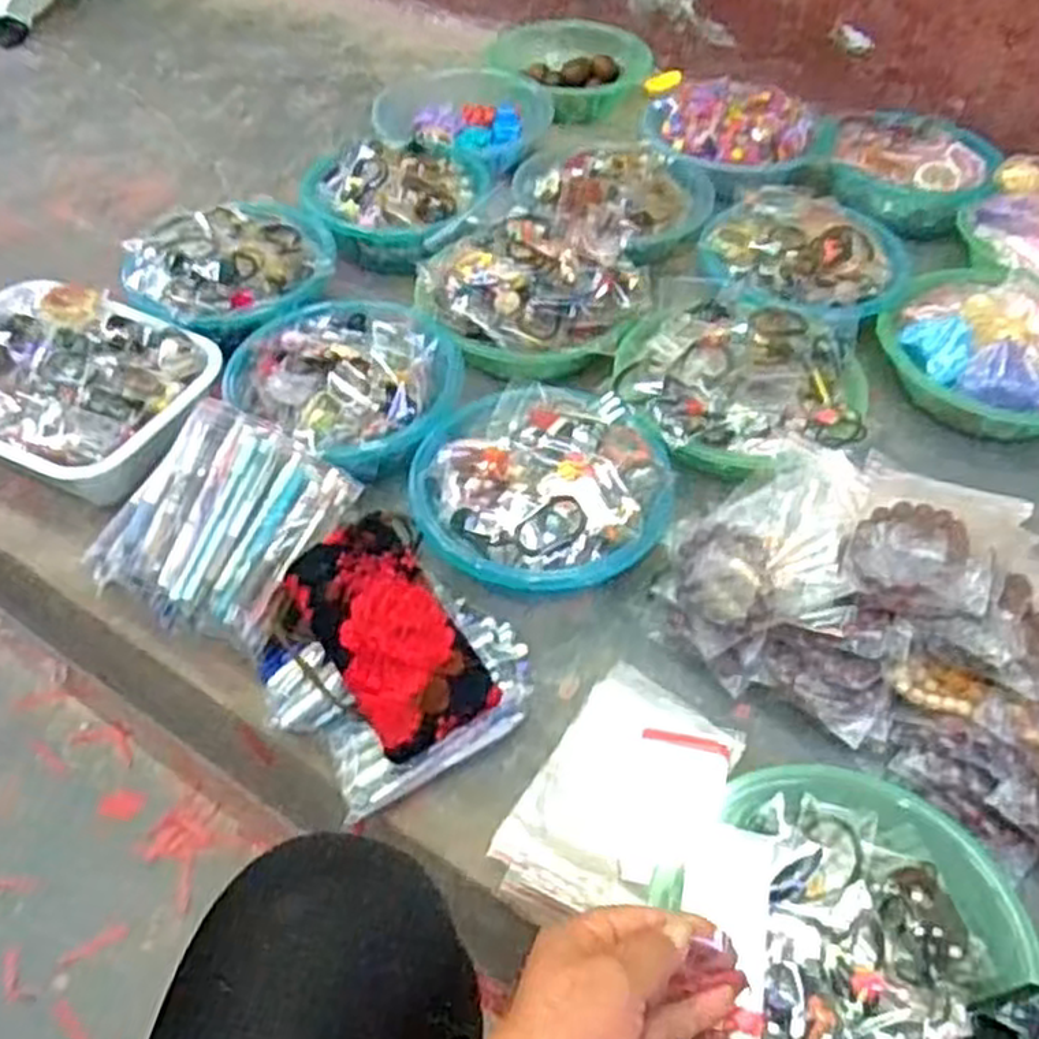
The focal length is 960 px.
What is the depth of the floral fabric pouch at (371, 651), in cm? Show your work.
Opposite edges: (315, 543), (439, 742)
Physical span ~ 17.6 cm
Apparent span = sqrt((439 - 315)**2 + (742 - 543)**2) = 234 px
Distance from the camera = focal length * physical span / apparent span = 960 * 17.6 / 234 = 72.2 cm
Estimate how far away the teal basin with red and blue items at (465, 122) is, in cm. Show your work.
Opposite edges: (382, 89), (538, 143)
Physical span ~ 22.4 cm
Apparent span = sqrt((538 - 382)**2 + (143 - 89)**2) = 165 px
Distance from the camera = focal length * physical span / apparent span = 960 * 22.4 / 165 = 130.3 cm
